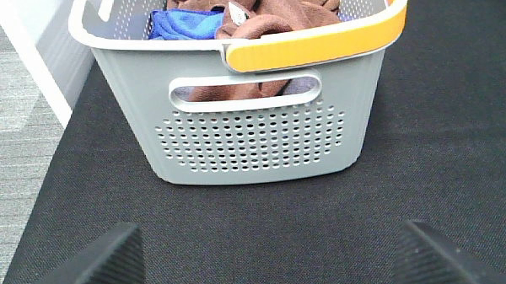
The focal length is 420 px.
If the robot picked up the grey perforated basket at [308, 133], it would carry it to the blue cloth at [174, 24] by moving it to the left in the frame.
The blue cloth at [174, 24] is the target; the vertical direction the grey perforated basket at [308, 133] needs to travel in the image is up.
